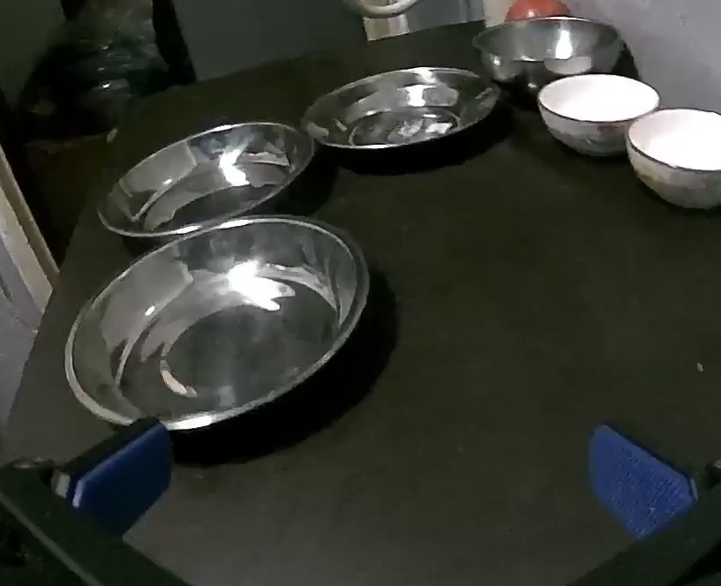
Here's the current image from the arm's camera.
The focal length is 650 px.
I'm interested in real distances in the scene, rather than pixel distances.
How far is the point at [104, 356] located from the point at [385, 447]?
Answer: About 16cm apart.
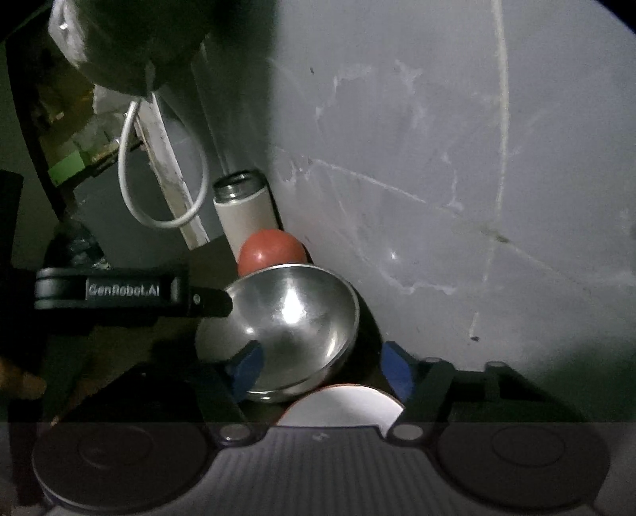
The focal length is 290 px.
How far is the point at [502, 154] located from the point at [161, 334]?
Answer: About 34cm apart.
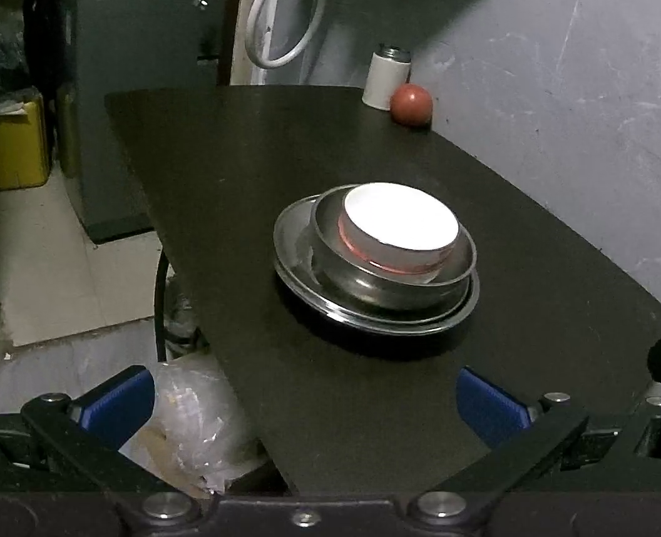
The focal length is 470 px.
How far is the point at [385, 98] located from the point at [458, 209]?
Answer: About 32cm apart.
